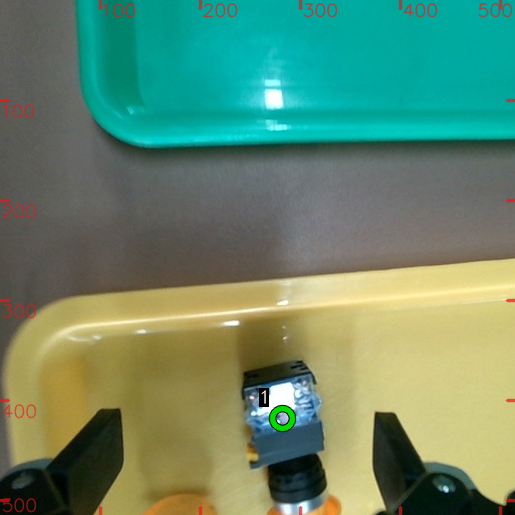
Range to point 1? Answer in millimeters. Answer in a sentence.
Point 1 is at a depth of 202 mm.
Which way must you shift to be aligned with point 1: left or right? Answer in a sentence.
To bring the tool in line with point 1, nudge it right.
